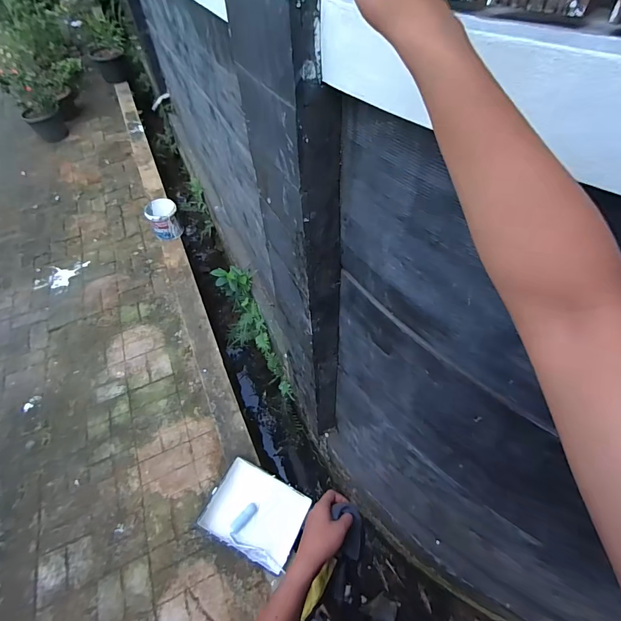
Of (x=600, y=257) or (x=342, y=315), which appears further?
(x=342, y=315)

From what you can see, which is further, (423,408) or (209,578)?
(209,578)

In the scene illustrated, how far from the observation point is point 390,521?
1.431 meters

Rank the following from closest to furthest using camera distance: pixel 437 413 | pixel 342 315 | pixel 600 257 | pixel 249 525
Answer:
pixel 600 257
pixel 437 413
pixel 342 315
pixel 249 525

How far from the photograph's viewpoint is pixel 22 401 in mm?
1955

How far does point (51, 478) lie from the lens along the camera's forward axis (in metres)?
1.697

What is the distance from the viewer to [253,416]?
2.110m

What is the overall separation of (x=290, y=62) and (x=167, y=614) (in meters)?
1.793

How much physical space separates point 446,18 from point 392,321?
58.2cm

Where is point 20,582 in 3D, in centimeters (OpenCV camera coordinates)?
(-118.0, 110.8, 145.6)

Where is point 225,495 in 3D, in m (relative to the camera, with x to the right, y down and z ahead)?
(-0.333, 0.726, 1.403)

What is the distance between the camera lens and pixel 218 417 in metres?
1.636

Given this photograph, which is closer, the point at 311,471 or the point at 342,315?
the point at 342,315

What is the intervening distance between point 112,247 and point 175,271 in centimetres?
74.2

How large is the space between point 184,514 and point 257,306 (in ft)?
3.529

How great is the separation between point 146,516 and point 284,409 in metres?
0.793

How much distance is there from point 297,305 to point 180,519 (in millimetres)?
1167

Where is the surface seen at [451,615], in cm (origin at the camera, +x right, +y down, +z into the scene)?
(59.2, 128.4, 150.7)

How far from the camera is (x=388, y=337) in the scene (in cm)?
84.2

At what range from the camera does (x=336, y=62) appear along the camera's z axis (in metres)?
0.519

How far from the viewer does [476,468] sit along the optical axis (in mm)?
844

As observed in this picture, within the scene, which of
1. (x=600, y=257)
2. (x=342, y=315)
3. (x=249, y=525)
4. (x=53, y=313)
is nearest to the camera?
(x=600, y=257)

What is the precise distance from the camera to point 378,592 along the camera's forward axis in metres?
1.557
